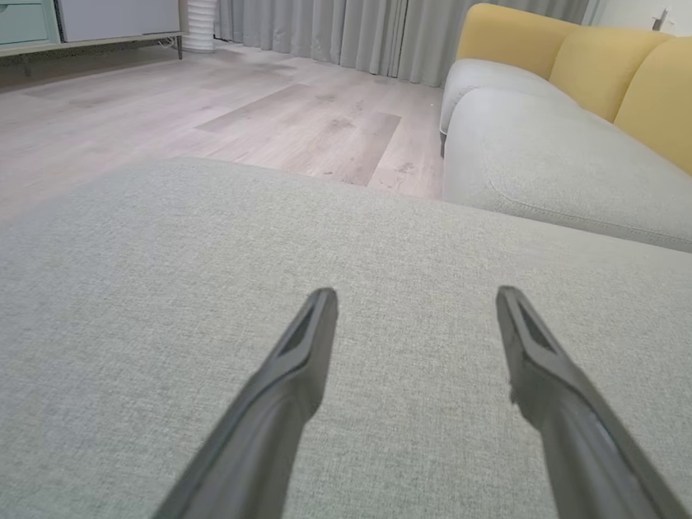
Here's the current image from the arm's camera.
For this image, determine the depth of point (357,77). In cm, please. It's 314.7 cm away.
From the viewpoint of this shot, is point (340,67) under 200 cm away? no
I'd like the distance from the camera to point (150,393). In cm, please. It's 21.2 cm away.
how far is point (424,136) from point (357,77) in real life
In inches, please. roughly 55.1 in
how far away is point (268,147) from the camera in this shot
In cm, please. Roughly 159.5 cm from the viewpoint.
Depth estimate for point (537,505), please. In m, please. Around 0.168 m.
